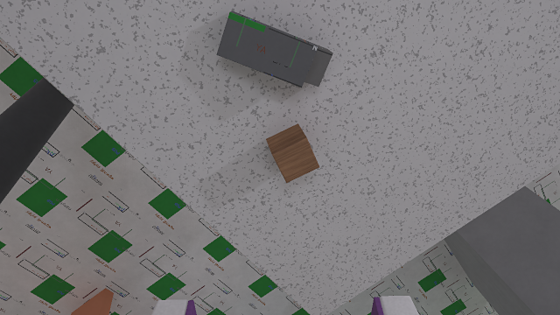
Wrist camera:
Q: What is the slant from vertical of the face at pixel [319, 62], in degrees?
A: About 90 deg.
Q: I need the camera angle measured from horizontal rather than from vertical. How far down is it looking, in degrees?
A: About 60 deg.
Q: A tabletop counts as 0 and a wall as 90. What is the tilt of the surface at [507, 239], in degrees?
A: About 90 deg.
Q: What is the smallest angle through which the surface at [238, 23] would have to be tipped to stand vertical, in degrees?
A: About 77 deg.
